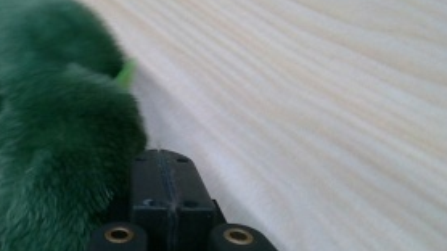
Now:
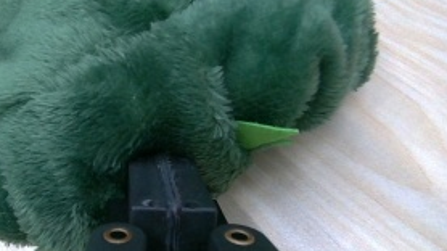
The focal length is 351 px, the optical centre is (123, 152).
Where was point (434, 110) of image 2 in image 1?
[299, 204]
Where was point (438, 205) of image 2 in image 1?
out of view
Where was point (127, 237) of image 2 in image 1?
on the gripper
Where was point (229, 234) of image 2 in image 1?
on the gripper
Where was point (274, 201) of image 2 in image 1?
out of view
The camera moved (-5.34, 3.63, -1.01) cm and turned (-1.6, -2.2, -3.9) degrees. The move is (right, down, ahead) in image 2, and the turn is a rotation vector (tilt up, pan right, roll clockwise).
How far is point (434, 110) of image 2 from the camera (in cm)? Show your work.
Match in image 1: (299, 204)
Lens distortion: small
With the camera's turn undone = (299, 204) rotated by (1.6, 2.2, 3.9) degrees = (312, 207)
Parallax in x = 312 - 434 = -122 px
Pixels from centre = 312 - 123 = 189 px
Depth = (focal length * move right - pixels from centre * move ahead) / parallax = (351 * (-5.34) - 189 * (-1.01)) / (-122) = (-1874.34 - (-190.89)) / (-122) = -1683.45 / (-122) = 13.8 cm
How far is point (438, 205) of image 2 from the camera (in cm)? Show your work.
Match in image 1: out of view, so can't triangulate
Depth by eye ≈ 11.9 cm
